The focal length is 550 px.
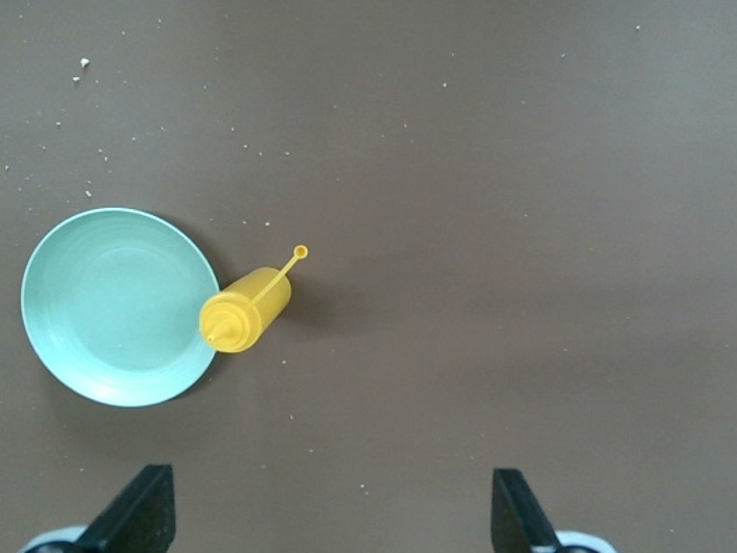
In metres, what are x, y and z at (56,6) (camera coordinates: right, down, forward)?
(-0.292, -0.253, 0.511)

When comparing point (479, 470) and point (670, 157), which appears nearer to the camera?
point (670, 157)

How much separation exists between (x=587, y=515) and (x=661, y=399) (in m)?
0.150

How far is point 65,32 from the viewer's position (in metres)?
0.514

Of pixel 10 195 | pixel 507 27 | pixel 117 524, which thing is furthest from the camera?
pixel 10 195

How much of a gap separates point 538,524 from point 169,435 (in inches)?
21.09

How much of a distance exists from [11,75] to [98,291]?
0.221m

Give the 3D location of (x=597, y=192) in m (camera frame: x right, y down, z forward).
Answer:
(0.223, -0.081, 0.527)

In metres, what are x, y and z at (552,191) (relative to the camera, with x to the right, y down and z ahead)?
(0.179, -0.083, 0.527)

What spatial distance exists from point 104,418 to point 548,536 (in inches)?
22.41

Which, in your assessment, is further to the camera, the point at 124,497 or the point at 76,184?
the point at 76,184

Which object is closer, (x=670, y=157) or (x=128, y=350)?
(x=670, y=157)

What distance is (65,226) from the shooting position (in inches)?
20.33

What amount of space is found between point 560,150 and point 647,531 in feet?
1.382

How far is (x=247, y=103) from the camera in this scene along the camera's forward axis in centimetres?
52.1

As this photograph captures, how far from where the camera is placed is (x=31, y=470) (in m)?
0.587

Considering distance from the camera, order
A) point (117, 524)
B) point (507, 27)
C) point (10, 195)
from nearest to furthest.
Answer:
point (117, 524) → point (507, 27) → point (10, 195)

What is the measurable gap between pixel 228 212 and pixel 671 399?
1.618 feet

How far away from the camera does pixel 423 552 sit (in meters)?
0.591

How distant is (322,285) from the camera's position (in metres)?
0.546

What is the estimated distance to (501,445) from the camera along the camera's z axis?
0.569 m

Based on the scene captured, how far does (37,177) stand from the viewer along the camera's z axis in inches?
21.11

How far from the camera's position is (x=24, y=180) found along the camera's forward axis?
537 mm
